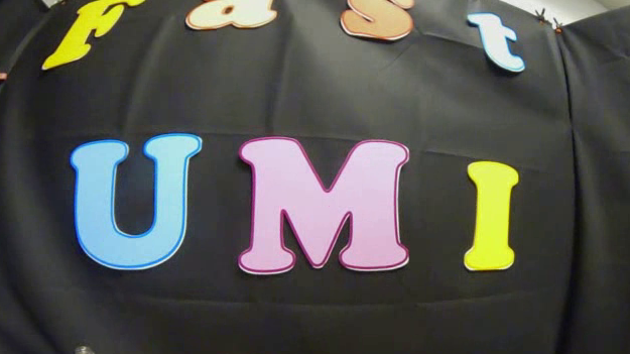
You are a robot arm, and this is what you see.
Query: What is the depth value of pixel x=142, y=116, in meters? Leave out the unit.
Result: 0.667
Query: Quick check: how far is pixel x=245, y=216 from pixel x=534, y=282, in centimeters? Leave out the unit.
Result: 74.2
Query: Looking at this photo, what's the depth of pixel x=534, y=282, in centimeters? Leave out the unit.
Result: 65.3
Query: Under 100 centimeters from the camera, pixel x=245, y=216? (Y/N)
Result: Y
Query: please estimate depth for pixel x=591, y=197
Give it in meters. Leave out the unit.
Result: 0.683
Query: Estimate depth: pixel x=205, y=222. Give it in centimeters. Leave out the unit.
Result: 63.5
